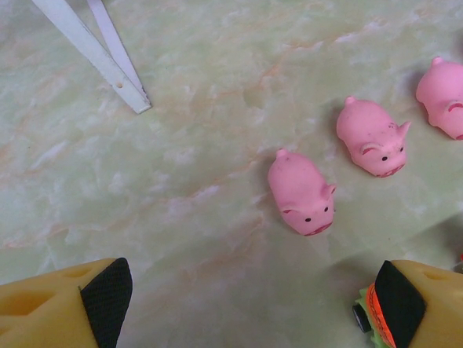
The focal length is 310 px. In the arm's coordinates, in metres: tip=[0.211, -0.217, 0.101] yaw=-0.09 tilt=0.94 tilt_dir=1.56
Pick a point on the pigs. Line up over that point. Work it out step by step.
Pigs: at (301, 192)
Spot straight below the gripper: (271, 274)
Gap right in the picture: about 0.017 m
Gap up in the picture: about 0.040 m
Picture right, in the arm's axes = (cos(yaw), sin(yaw)) = (cos(-0.09), sin(-0.09)) = (0.996, -0.090)
Picture up, in the arm's axes = (-sin(yaw), cos(yaw)) = (0.090, 0.996)
Move = gap right * picture right + gap up * picture up = 0.017 * (0.996, -0.090) + 0.040 * (0.090, 0.996) = (0.021, 0.038) m
New position = tip + move = (0.211, -0.217) + (0.021, 0.038) = (0.232, -0.179) m
Distance to move = sqrt(0.021^2 + 0.038^2) = 0.043 m
Lined up before moving (within 0.02 m)? 0.043 >= 0.02, so no
